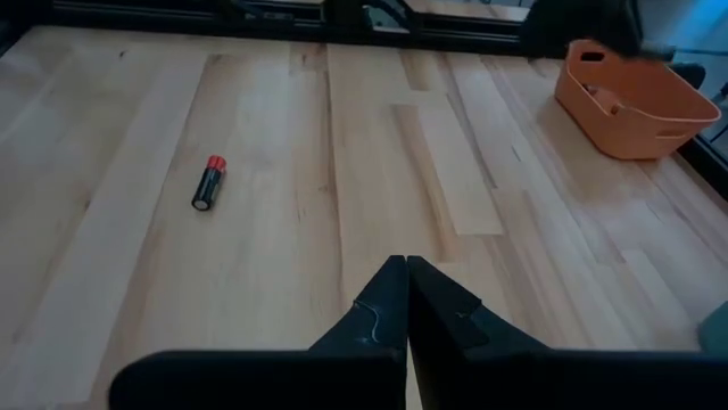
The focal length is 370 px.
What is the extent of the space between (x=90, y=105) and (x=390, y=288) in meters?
0.389

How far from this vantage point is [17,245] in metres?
0.242

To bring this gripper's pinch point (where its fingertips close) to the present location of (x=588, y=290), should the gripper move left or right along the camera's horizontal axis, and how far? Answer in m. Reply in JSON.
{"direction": "right", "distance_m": 0.155}

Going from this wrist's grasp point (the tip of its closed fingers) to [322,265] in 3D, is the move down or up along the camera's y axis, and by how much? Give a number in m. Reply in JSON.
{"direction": "down", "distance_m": 0.023}

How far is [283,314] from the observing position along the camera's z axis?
23.4 centimetres

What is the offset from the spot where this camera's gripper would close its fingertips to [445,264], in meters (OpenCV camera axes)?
(0.048, 0.024, 0.164)

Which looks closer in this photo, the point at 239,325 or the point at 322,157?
the point at 239,325

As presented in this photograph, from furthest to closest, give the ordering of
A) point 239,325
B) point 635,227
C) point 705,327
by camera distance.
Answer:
point 635,227, point 705,327, point 239,325

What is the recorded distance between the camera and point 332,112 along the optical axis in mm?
380

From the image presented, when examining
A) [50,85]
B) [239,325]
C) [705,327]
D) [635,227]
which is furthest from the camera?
[50,85]

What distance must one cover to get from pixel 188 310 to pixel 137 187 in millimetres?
120

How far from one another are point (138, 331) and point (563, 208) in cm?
33.7

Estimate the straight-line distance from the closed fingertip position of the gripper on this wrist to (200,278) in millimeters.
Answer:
182

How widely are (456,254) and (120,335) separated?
0.742ft

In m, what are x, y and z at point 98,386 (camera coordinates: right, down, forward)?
(-0.143, 0.096, 0.196)

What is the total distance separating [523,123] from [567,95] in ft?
0.246

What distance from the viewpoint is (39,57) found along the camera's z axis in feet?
1.255

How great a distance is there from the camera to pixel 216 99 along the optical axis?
14.60 inches

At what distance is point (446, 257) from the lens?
277 mm

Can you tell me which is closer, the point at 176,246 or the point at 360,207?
the point at 176,246

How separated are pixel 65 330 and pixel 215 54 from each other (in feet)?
1.082

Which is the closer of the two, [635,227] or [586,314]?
[586,314]

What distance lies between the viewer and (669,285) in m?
0.285

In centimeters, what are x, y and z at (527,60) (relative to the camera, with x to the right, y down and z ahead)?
(22.5, -20.4, 51.3)

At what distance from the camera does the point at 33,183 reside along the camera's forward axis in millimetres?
277

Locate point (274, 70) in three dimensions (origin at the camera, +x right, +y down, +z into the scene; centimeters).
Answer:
(-10.4, -15.6, 41.9)

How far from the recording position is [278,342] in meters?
0.222
